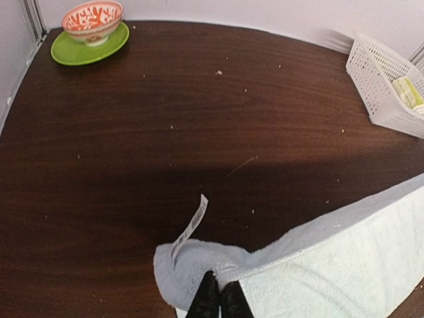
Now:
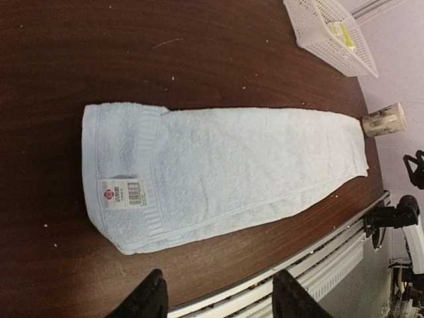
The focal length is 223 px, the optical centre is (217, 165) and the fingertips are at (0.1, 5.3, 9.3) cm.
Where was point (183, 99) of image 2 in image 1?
[266, 234]
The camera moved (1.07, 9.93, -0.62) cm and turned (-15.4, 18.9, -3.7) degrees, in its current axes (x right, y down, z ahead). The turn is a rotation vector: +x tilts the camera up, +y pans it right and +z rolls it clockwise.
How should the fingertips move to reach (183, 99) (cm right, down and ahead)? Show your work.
Match in image 1: (266, 234)
Lens distortion: too large to triangulate
Estimated depth: about 28.4 cm
Right of the camera: about -4.5 cm
Down from the camera: about -8.8 cm
Offset = (right, down, depth) - fingertips = (-4.5, -8.8, 28.4) - (0.1, 5.3, 9.3) = (-4.6, -14.1, 19.1) cm
Between the fingers? no
